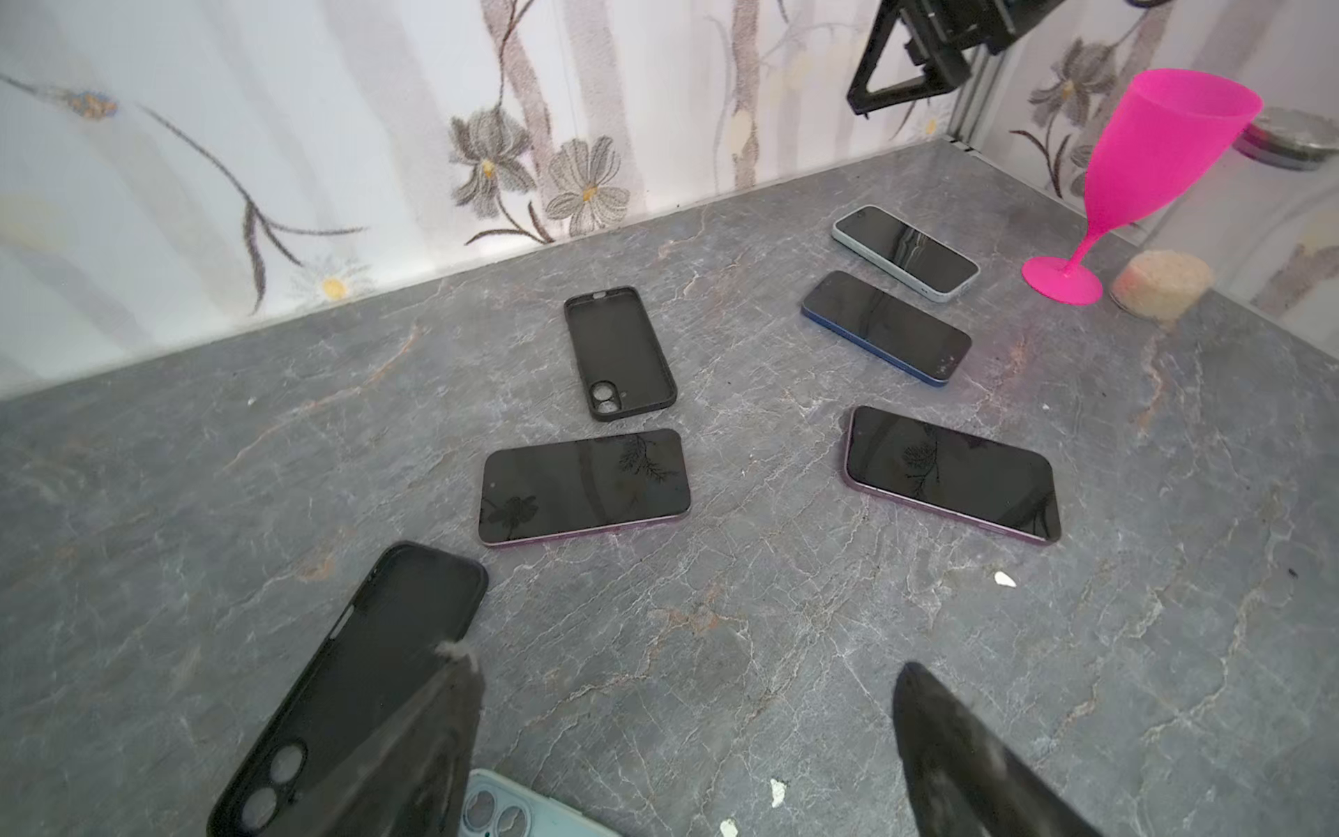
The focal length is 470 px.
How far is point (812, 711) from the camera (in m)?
0.261
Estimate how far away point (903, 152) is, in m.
0.660
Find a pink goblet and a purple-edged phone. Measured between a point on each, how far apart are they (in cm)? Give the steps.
Pink goblet: at (1167, 166), depth ≈ 36.5 cm
Purple-edged phone: at (583, 483), depth ≈ 33.7 cm
Gap across the image ≈ 50.4 cm
Depth gap = 36.5 − 33.7 = 2.8 cm
Total distance = √(gap across the image² + depth gap²) = √(50.4² + 2.8²) = 50.5 cm
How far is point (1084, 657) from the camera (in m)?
0.277
